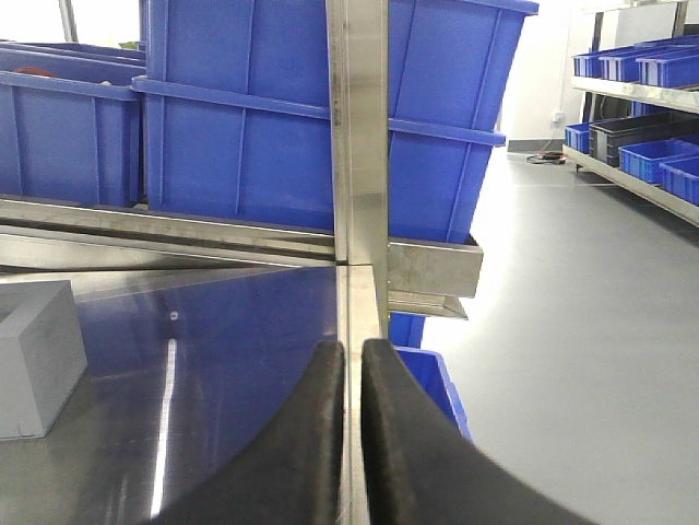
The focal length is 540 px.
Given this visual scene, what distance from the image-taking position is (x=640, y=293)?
227.5 cm

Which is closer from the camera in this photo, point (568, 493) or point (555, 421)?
point (568, 493)

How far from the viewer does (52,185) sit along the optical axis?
0.715 m

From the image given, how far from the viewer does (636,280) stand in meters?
2.393

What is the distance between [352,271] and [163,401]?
0.911 feet

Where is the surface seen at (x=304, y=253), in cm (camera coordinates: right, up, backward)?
(-6.0, -0.9, -68.8)

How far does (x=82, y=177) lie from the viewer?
2.336 feet

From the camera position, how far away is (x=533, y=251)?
109.37 inches

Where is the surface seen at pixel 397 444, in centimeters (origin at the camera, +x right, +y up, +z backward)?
(0.6, -2.8, -7.6)

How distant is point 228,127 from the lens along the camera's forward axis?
2.256ft

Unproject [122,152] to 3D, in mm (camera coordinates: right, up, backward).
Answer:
(-296, 122, -703)

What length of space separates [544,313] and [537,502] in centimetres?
221.4

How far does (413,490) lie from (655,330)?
2.226 m

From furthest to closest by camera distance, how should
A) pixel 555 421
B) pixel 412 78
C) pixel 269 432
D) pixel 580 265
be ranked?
pixel 580 265 > pixel 555 421 > pixel 412 78 > pixel 269 432

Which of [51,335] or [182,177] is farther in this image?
[182,177]

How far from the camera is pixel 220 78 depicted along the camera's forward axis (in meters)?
0.674

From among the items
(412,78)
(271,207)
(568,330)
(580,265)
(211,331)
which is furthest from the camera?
(580,265)

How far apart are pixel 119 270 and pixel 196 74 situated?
26.0cm

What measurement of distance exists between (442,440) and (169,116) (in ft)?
2.231

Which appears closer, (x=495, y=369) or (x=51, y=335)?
(x=51, y=335)

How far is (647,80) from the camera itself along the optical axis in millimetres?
3182

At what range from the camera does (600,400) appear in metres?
1.607

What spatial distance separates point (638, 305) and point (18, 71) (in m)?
2.185
